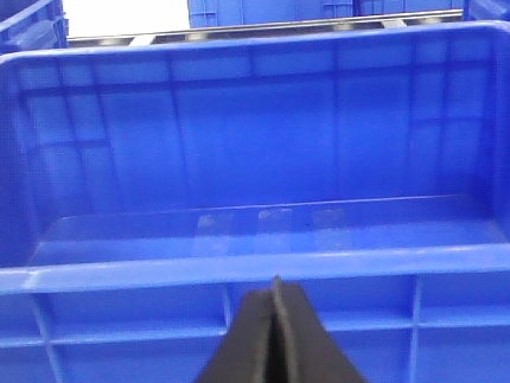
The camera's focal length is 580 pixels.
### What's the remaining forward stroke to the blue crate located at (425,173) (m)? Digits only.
0.389

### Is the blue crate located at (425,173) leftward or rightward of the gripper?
right

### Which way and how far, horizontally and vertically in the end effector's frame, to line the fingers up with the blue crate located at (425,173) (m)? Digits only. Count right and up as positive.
0.145, -0.114

